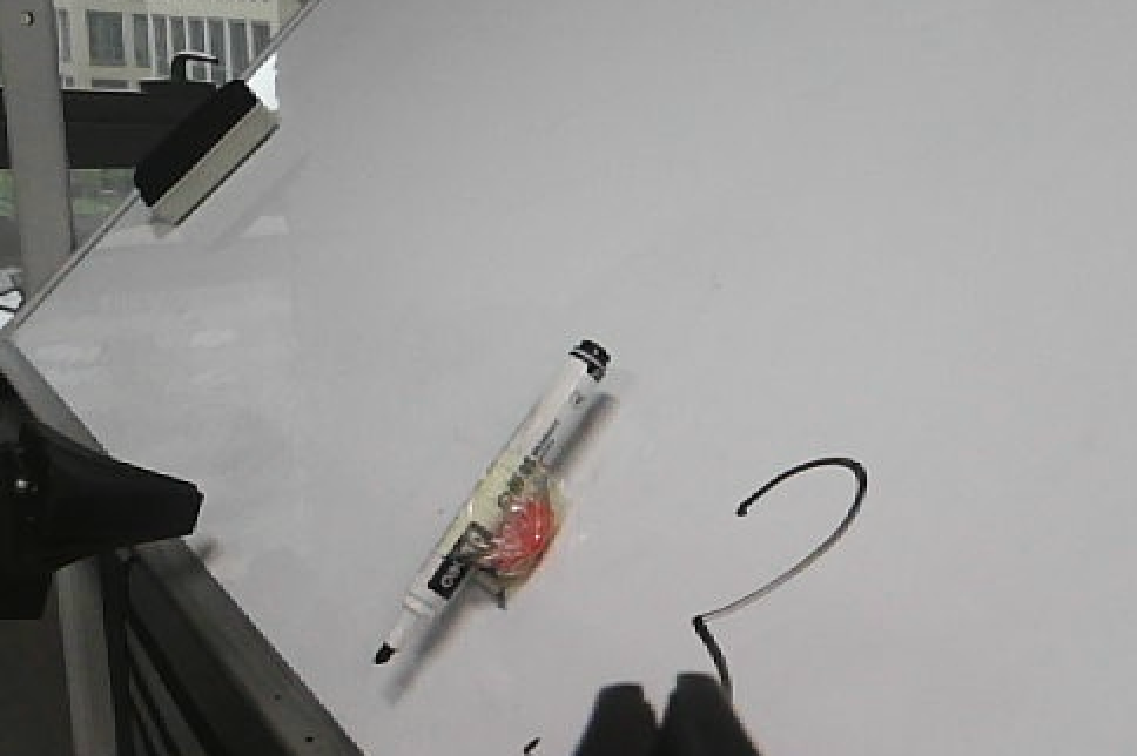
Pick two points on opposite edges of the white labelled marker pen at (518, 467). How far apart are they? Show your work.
Real size: about 13.7 cm
Edges: (380, 662), (603, 348)
Apparent size = sqrt((603 - 380)^2 + (662 - 348)^2) = 385 px
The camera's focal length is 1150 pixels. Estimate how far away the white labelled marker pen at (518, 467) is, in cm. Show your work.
Distance from the camera = focal length * real size / apparent size = 1150 * 13.7 / 385 = 40.9 cm
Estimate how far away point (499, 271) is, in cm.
54.6
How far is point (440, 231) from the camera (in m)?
0.602
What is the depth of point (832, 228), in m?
0.424
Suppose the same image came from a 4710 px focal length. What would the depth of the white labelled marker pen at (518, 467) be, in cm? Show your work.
Distance from the camera = focal length * real size / apparent size = 4710 * 13.7 / 385 = 167.6 cm
